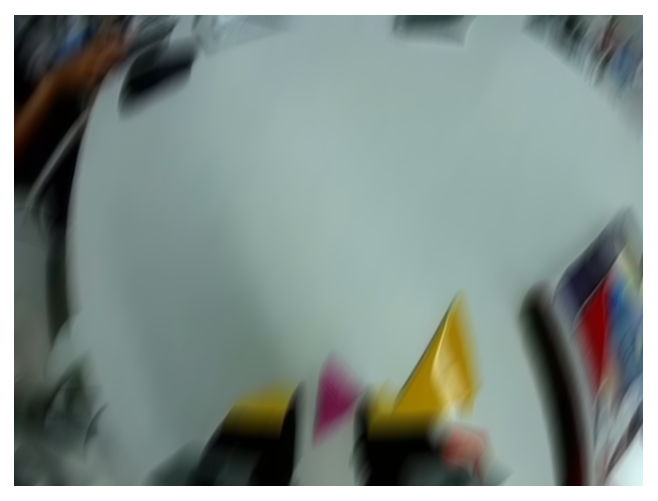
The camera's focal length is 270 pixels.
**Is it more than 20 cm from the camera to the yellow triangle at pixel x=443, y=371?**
No.

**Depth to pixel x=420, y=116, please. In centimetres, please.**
About 17.7 cm.

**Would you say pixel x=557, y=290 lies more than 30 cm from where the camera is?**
No.

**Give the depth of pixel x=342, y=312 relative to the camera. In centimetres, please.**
About 13.2 cm.

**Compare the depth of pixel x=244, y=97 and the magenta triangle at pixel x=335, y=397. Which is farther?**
Pixel x=244, y=97.

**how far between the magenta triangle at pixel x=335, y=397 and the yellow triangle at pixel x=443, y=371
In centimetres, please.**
About 5.8 cm.

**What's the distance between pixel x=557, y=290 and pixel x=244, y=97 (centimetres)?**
About 26.4 cm.

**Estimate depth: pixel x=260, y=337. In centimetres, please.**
About 12.9 cm.

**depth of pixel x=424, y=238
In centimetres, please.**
About 14.4 cm.

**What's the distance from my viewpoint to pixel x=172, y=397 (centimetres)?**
About 11.8 cm.

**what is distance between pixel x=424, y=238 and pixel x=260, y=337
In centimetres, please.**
About 10.4 cm.

